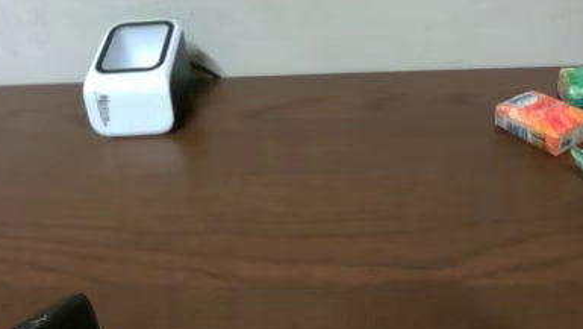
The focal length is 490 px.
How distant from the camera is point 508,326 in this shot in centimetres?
28.0

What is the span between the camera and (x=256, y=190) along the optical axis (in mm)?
422

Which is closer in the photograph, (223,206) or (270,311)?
(270,311)

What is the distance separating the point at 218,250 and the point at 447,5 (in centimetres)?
37.9

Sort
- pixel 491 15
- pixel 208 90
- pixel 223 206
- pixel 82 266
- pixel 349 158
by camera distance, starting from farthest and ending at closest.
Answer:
pixel 208 90 → pixel 491 15 → pixel 349 158 → pixel 223 206 → pixel 82 266

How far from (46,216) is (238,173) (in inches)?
6.28

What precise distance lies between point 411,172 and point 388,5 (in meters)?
0.231

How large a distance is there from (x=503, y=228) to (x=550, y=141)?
10.7 cm

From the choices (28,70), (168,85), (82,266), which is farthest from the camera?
(28,70)

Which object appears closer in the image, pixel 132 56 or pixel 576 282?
pixel 576 282

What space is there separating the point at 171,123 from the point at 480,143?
30.5cm

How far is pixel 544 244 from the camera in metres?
0.330

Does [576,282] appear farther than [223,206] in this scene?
No

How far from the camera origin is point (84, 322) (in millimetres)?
91

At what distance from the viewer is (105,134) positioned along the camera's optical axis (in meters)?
0.522

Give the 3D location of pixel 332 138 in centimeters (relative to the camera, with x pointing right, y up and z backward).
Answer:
(4.1, 2.5, -48.1)

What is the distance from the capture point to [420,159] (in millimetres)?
435

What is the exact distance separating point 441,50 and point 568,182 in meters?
0.245

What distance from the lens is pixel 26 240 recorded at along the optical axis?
40.1 cm

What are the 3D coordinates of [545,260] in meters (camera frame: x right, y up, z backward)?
(0.172, -0.065, -0.319)

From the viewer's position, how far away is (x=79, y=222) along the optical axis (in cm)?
41.2

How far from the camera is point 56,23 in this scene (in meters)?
0.626

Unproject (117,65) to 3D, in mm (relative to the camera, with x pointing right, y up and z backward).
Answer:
(-175, 100, -513)
